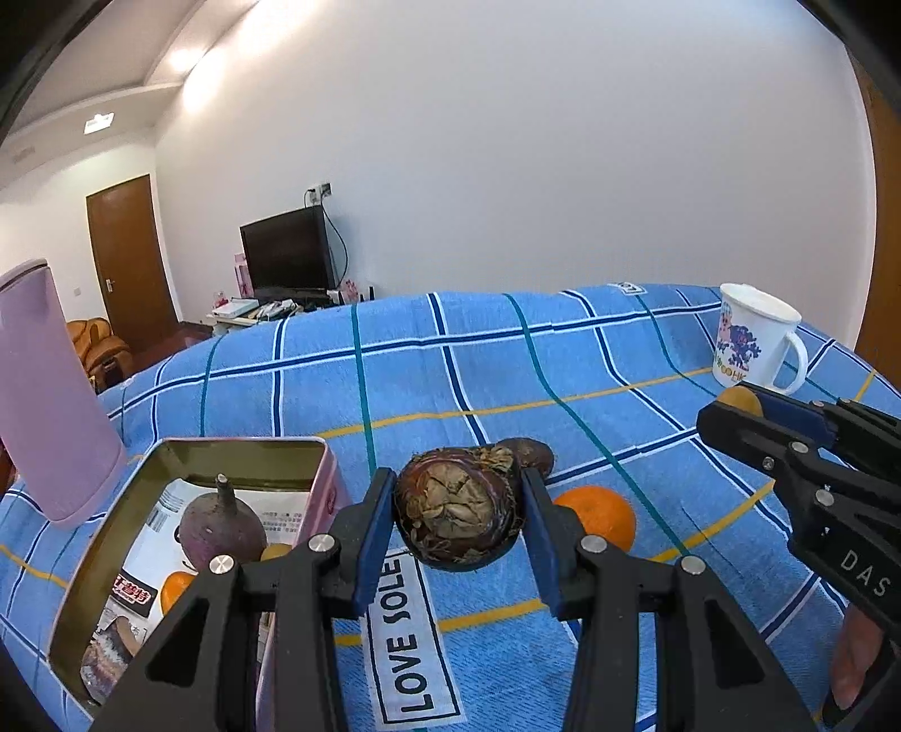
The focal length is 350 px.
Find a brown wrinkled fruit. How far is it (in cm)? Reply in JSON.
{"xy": [458, 499], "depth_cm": 9.7}
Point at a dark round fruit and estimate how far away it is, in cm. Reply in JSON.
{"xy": [533, 453], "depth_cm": 20.0}
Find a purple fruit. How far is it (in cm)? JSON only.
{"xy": [217, 525], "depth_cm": 12.9}
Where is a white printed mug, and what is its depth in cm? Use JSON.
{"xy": [739, 357], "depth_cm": 25.0}
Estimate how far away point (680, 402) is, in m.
0.262
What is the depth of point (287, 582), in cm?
6.0
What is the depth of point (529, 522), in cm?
9.8
